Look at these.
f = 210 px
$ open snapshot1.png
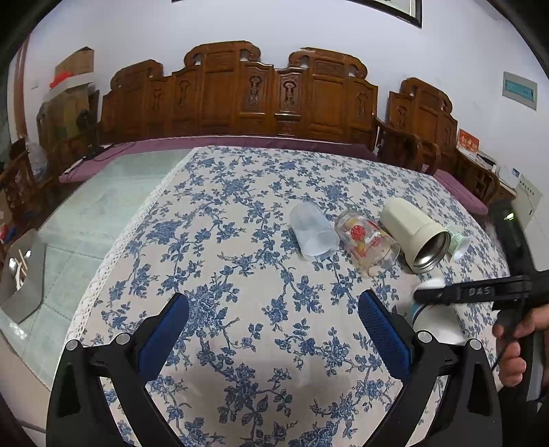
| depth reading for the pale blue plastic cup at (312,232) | 29.2 cm |
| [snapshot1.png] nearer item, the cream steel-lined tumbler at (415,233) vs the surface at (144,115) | The cream steel-lined tumbler at (415,233) |
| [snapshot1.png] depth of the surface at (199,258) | 30.2 cm |
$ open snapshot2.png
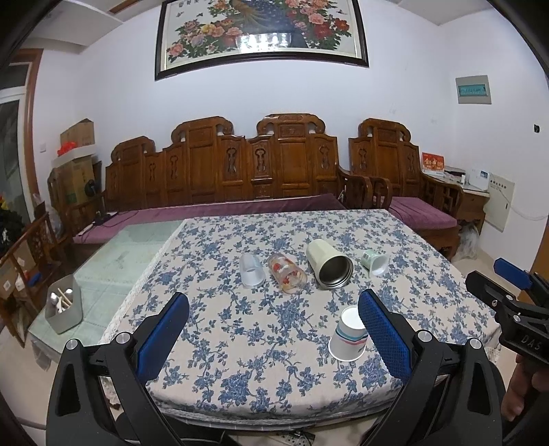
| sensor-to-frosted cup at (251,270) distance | 49.7 cm |
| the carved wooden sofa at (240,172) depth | 154.5 cm |
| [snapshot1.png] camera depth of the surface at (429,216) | 45.6 cm |
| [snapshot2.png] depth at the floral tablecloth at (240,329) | 38.8 cm |
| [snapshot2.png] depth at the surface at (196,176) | 154.8 cm |
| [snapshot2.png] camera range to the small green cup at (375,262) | 50.4 cm |
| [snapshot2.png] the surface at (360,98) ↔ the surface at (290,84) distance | 58.2 cm |
